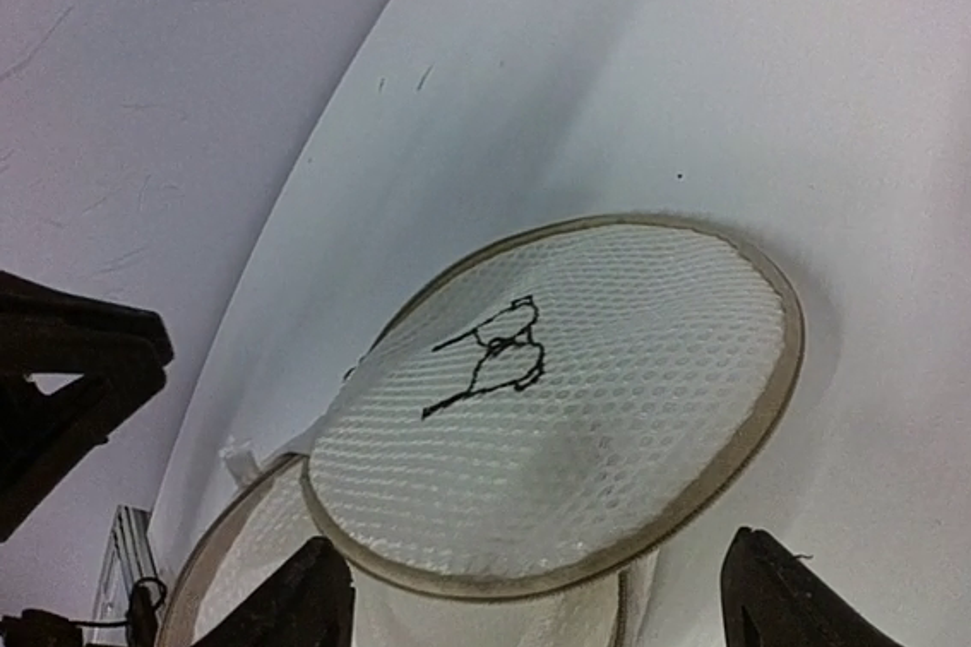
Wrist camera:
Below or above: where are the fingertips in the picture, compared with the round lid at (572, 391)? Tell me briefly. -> The fingertips appear below the round lid at (572, 391) in the picture.
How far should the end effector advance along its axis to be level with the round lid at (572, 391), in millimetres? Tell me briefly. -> To be level with the round lid at (572, 391), the gripper must still advance 55 millimetres.
